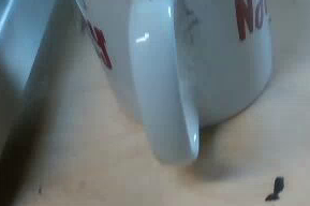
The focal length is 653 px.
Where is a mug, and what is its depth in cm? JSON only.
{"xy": [196, 18], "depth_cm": 25.4}
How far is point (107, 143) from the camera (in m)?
0.310
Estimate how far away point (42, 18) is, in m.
0.337
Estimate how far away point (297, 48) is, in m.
0.324
